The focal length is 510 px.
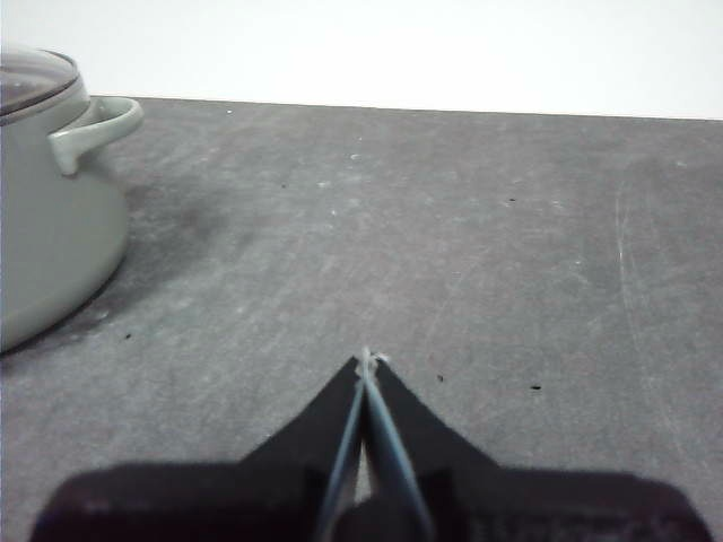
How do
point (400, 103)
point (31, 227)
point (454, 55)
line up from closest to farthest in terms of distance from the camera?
point (31, 227)
point (454, 55)
point (400, 103)

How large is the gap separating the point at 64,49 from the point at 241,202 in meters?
0.515

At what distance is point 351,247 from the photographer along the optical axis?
0.411 meters

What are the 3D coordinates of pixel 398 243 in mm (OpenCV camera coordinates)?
(23, -21, 416)

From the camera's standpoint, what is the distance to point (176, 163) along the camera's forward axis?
22.11 inches

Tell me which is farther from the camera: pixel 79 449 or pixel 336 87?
pixel 336 87

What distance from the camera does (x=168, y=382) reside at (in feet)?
0.946

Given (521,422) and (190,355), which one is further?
(190,355)

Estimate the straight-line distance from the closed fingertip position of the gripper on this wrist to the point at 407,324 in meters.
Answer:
0.197

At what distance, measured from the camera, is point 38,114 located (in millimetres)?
275

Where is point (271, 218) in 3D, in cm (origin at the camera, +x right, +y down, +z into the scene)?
(-8.8, -4.5, 45.3)

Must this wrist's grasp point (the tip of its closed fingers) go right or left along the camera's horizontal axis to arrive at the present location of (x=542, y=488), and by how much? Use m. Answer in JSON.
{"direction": "right", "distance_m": 0.019}

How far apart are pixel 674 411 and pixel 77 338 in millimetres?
348

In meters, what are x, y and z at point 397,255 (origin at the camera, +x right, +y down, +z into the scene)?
(0.021, -0.011, 0.400)

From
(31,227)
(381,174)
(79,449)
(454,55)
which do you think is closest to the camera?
(79,449)

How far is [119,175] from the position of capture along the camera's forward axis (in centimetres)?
53.2

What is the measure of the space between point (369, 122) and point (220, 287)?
39.1 centimetres

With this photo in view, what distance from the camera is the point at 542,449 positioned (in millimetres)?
250

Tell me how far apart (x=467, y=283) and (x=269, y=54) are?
52.0 centimetres

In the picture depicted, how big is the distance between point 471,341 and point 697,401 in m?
0.123

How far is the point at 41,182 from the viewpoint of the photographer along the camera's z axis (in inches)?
10.95

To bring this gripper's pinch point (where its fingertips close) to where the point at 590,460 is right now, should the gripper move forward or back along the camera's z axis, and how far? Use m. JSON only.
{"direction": "forward", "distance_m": 0.111}

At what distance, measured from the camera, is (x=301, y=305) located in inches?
13.67

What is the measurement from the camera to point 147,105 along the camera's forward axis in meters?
0.743

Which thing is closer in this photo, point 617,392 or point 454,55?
point 617,392

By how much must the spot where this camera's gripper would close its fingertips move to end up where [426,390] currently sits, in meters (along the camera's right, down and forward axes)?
(0.031, 0.041, 0.148)

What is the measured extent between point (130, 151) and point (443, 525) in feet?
2.039
